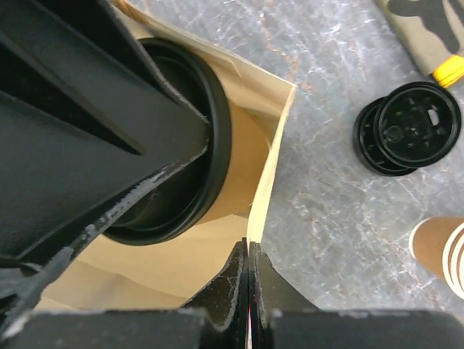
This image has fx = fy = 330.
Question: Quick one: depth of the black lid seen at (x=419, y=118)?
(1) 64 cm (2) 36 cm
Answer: 2

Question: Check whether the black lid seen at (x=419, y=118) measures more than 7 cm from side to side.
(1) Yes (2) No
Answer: 1

